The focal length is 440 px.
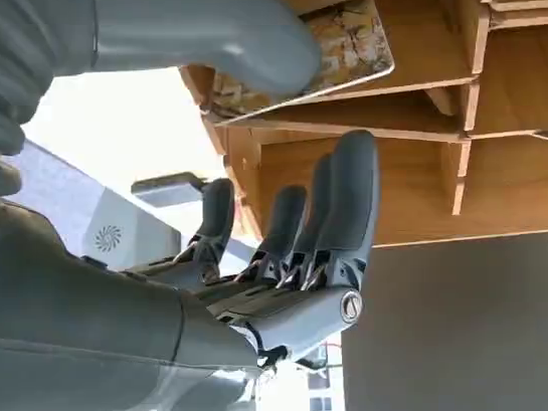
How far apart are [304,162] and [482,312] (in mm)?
154

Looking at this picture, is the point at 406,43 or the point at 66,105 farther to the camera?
the point at 66,105

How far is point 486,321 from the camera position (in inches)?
10.46

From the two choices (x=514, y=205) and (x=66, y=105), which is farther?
(x=66, y=105)

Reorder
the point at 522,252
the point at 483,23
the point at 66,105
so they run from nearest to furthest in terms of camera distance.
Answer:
the point at 483,23 → the point at 522,252 → the point at 66,105

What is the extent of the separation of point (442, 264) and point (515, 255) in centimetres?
5.0

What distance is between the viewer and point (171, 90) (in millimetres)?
343

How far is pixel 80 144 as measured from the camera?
41.4 cm

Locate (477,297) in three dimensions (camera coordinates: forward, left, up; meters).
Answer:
(0.275, -0.135, -0.061)

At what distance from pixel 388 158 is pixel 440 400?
0.15 meters

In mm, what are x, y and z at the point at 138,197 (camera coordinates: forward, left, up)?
(486, 145, 9)

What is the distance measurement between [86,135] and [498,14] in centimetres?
35.5

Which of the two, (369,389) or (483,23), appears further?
(369,389)

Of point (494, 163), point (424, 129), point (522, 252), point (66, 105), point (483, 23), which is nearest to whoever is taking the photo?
point (483, 23)

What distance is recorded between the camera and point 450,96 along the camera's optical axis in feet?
0.60

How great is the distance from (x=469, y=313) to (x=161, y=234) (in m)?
1.32

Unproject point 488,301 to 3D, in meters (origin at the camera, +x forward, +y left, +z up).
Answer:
(0.272, -0.140, -0.063)

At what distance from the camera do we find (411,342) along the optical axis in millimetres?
270

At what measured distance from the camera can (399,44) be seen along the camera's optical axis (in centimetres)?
16.5

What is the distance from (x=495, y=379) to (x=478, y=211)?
111 mm

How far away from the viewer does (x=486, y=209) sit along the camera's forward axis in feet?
0.69

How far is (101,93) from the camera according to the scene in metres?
0.35

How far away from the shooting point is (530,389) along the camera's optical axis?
0.783 ft
